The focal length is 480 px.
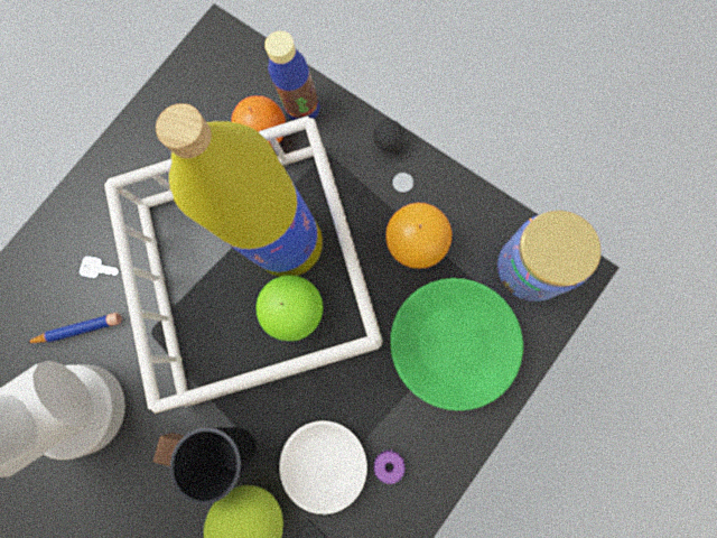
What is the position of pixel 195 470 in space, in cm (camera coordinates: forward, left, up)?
(51.5, 17.4, -21.5)

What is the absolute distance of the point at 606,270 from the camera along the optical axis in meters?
0.574

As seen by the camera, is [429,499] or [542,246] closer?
[542,246]

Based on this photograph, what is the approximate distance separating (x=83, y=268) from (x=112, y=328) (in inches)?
3.55

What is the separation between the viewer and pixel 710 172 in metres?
1.412

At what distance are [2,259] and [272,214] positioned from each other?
1.527 feet

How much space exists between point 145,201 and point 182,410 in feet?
0.883

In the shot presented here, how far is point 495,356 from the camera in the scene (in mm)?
557

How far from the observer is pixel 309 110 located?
61.7cm

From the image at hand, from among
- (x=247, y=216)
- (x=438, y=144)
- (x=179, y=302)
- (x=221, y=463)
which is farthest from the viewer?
(x=438, y=144)

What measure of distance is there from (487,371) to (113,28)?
1.771m

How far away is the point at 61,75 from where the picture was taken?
1651 millimetres

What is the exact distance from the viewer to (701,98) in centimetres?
145.6

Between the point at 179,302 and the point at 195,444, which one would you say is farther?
the point at 179,302

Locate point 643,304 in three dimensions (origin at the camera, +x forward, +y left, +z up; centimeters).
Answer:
(135.7, -80.1, -9.9)

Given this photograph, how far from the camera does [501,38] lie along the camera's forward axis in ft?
5.072

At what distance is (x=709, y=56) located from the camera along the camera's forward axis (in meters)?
1.479
